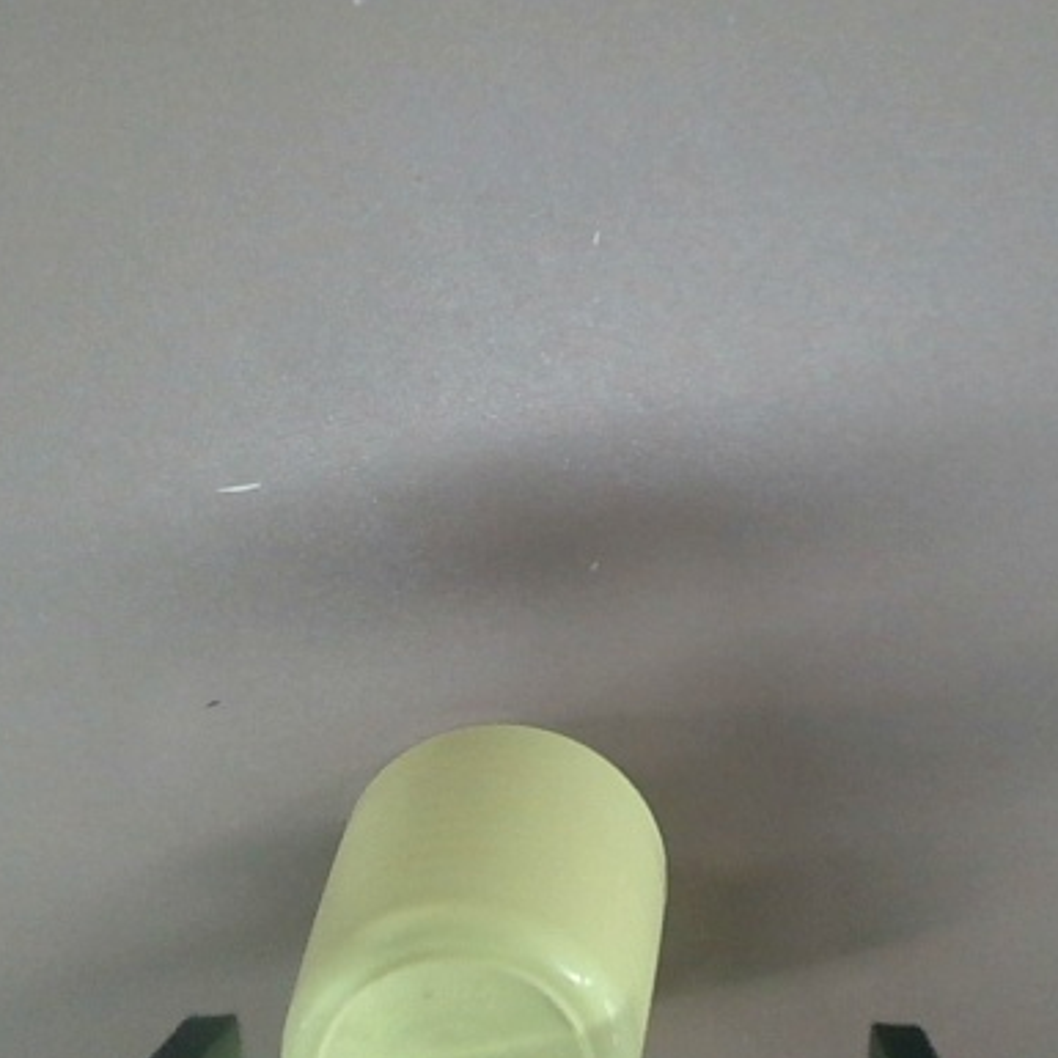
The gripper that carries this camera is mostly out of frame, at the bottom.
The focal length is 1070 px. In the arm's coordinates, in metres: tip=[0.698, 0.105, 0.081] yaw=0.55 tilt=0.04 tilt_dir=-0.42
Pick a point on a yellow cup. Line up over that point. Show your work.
Yellow cup: pixel (482, 1012)
Going straight down, the gripper lands at: (566, 1046)
Error right in the picture ~ -0.012 m
Error up in the picture ~ 0.006 m
Picture right, in the arm's axes = (cos(yaw), sin(yaw)) = (cos(0.55), sin(0.55)) = (0.853, 0.523)
Picture up, in the arm's axes = (-sin(yaw), cos(yaw)) = (-0.523, 0.853)
Move = error right * picture right + error up * picture up = -0.012 * (0.853, 0.523) + 0.006 * (-0.523, 0.853) = (-0.013, -0.001) m
Target = tip + move = (0.698, 0.105) + (-0.013, -0.001) = (0.685, 0.104) m
Length of the move = sqrt((-0.013)**2 + (-0.001)**2) = 0.013 m
Lined up already (within 0.02 m)? 0.013 < 0.02, so yes
